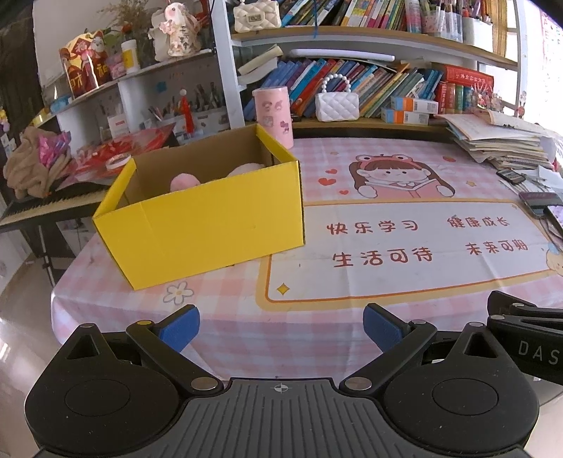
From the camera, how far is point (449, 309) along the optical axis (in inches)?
9.46

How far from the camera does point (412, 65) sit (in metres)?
0.63

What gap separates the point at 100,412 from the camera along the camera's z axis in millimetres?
41

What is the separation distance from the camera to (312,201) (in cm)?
43.2

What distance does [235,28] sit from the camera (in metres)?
0.53

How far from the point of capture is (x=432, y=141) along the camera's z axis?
2.258 feet

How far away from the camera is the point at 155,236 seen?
27.1cm

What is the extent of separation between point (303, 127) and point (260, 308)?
0.60m

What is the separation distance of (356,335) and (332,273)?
0.08 m

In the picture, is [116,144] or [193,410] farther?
[116,144]

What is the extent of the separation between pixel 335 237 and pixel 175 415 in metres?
0.32

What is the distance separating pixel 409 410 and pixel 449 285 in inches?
10.91

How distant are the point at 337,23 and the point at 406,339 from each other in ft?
2.70

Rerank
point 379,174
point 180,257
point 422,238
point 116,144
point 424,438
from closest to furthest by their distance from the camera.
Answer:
point 424,438 → point 180,257 → point 422,238 → point 379,174 → point 116,144

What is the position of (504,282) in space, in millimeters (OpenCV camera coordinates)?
(289, 52, 250)

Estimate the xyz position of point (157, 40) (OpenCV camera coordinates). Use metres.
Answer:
(-0.340, -0.552, 0.494)

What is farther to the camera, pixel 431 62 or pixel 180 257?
pixel 431 62

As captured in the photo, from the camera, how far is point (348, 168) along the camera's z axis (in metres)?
0.52

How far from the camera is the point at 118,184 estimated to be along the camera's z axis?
31.6cm

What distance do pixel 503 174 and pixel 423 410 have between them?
70.3 centimetres

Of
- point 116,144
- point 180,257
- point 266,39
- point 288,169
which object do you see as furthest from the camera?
point 116,144

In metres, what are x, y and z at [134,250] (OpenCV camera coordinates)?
(-0.173, 0.009, 0.272)

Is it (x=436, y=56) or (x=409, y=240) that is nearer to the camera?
(x=409, y=240)
